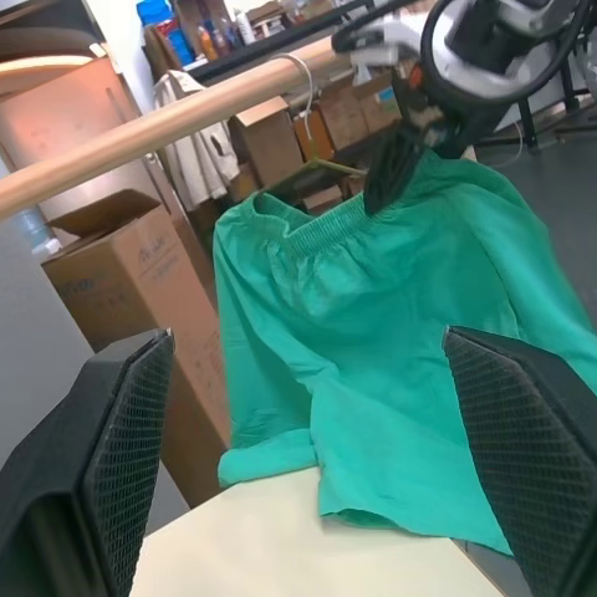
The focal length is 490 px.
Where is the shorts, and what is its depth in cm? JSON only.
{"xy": [396, 335], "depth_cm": 43.8}
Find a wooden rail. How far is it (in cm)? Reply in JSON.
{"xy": [96, 156], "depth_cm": 37.0}
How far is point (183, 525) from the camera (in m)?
0.45
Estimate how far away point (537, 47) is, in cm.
28.7
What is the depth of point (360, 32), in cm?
33.0
